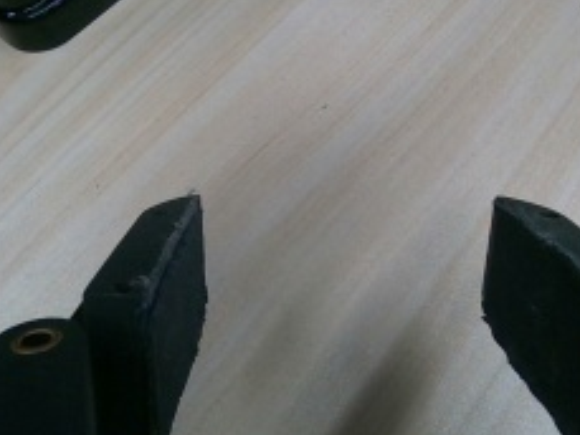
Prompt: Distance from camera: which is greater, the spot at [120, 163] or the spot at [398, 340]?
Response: The spot at [120, 163].

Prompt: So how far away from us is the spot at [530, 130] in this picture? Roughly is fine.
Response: Roughly 15 cm.

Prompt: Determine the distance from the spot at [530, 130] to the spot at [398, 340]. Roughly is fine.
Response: Roughly 7 cm.

